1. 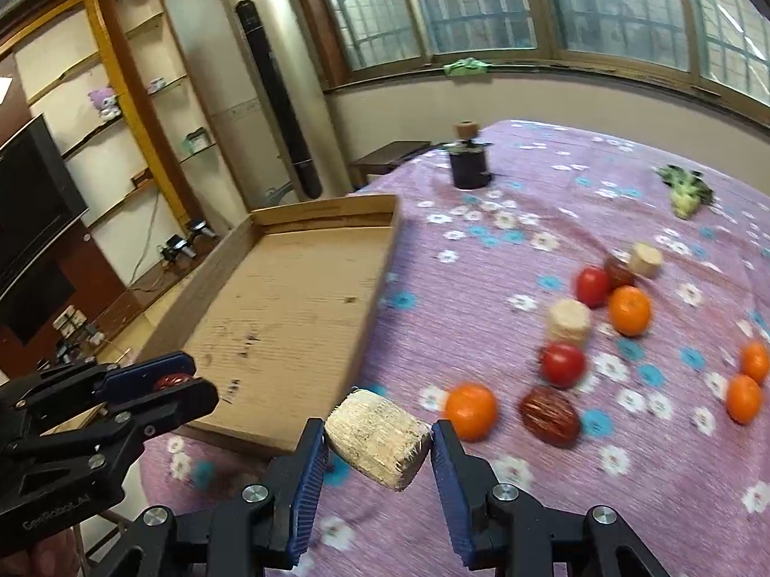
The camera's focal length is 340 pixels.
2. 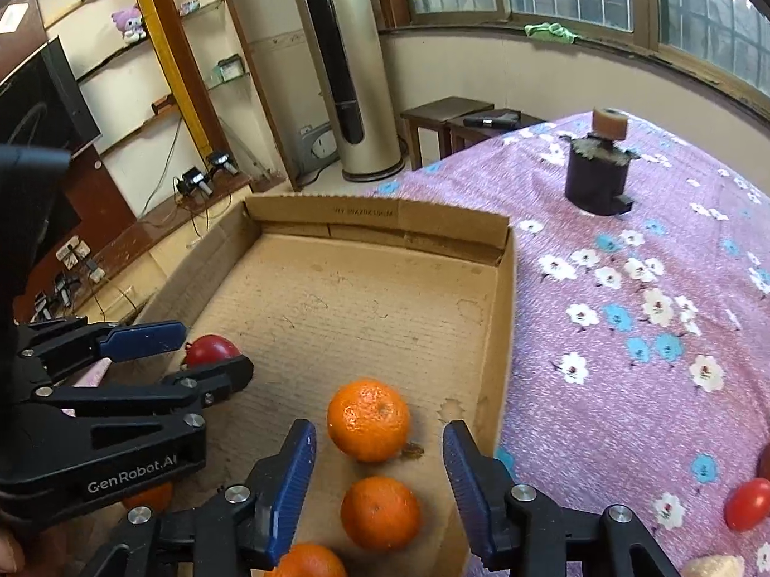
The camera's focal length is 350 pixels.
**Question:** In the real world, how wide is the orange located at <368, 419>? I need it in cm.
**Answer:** 3.7 cm

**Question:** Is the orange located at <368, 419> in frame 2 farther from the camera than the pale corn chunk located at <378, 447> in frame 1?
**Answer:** yes

